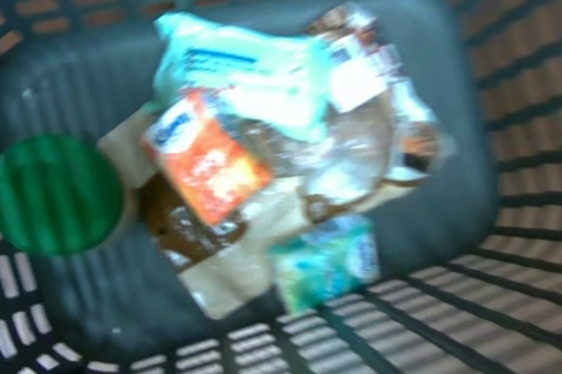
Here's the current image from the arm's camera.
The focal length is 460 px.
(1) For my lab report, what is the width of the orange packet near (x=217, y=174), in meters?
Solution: I'd put it at 0.047 meters.
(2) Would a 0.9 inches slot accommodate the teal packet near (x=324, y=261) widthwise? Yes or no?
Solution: no
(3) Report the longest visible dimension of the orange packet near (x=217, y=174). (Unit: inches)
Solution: Looks like 2.9 inches.
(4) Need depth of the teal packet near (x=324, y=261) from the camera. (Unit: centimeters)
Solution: Roughly 32.4 centimeters from the viewpoint.
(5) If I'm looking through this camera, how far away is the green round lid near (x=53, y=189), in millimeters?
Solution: I'd estimate 244 millimeters.
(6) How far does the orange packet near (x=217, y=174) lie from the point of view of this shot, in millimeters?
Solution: 288 millimeters.
